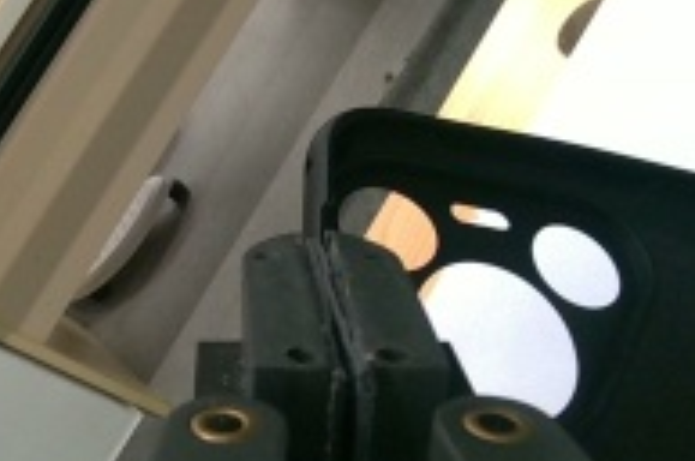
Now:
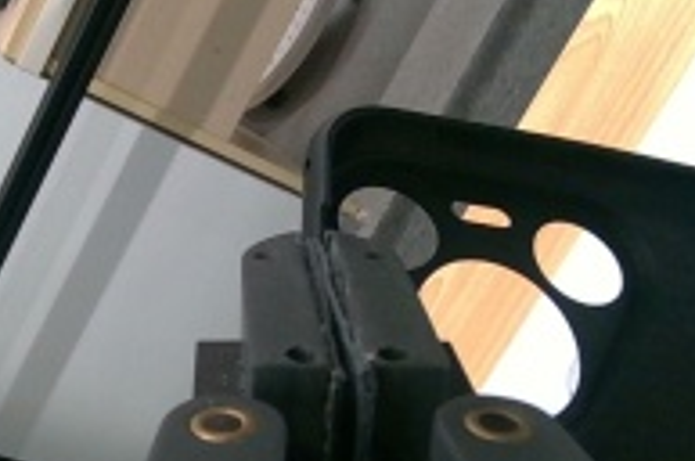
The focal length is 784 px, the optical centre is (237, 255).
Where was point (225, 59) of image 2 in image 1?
[45, 267]
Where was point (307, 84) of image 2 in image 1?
[133, 281]
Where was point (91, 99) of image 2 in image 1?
out of view
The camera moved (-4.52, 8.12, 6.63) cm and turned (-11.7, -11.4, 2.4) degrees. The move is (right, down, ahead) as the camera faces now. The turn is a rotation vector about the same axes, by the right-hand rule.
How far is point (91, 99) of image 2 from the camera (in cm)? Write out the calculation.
Same point in image 1: out of view, so can't triangulate
Estimated depth ≈ 128.0 cm
